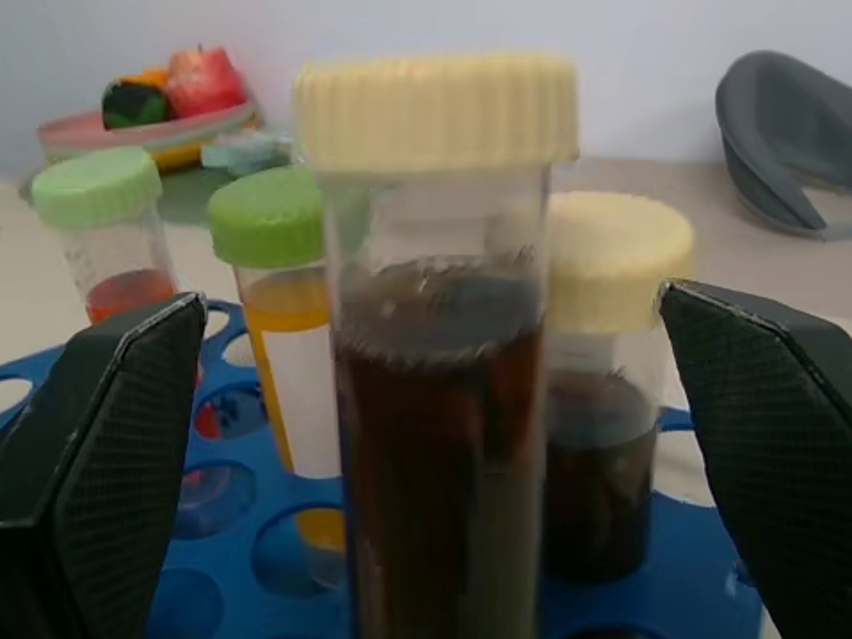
Is the light green cap near (107, 186) more than 2 inches in width? (yes/no)
Answer: no
